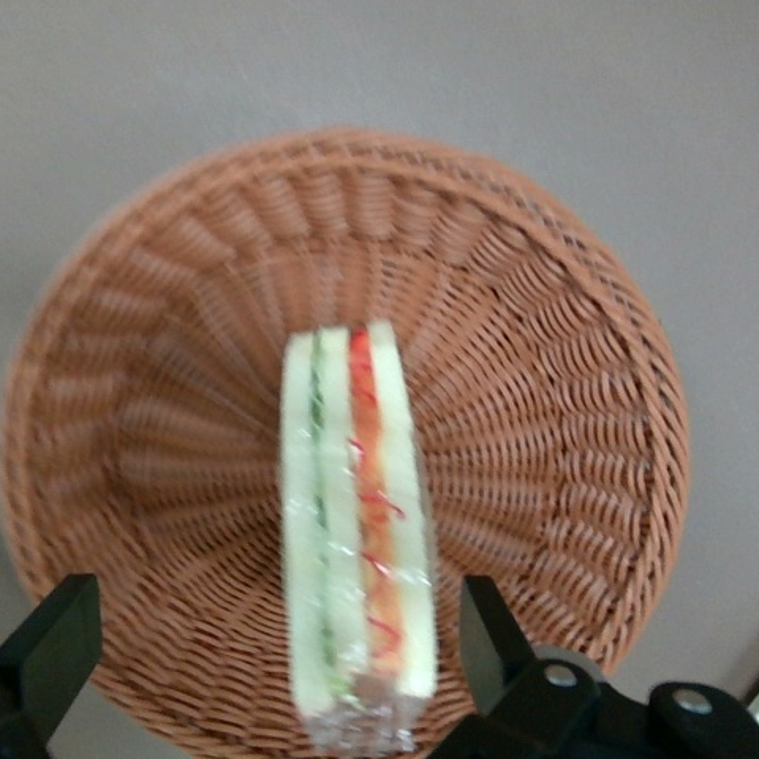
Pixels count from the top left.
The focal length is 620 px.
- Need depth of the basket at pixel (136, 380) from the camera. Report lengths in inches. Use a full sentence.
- The range from the camera to the basket is 11.6 in.
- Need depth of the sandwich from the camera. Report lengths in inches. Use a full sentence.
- The range from the camera to the sandwich is 8.4 in.
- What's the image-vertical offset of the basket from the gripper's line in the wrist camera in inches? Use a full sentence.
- Measured in the wrist cam image, the basket's vertical distance from the end effector's aim line is 1.3 in up.
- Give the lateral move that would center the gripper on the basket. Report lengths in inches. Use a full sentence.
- The horizontal offset in the image from the tool tip to the basket is 3.1 in left.
